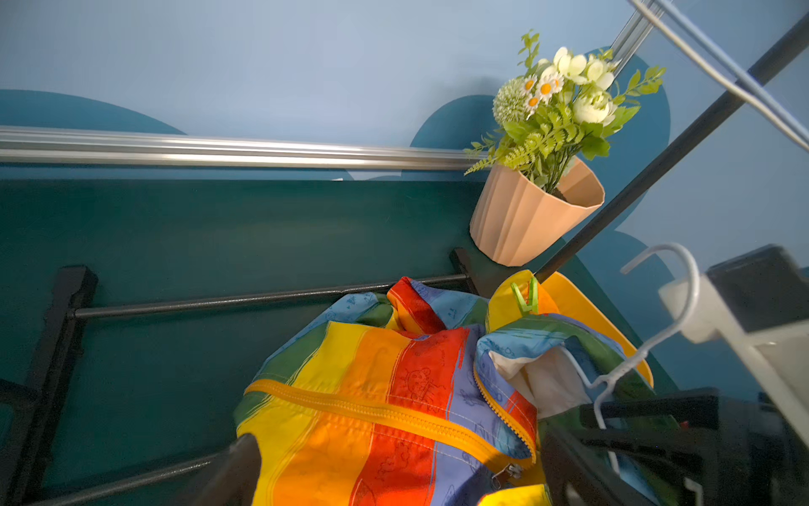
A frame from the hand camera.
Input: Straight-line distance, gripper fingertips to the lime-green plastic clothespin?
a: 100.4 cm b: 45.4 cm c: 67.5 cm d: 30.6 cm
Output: d
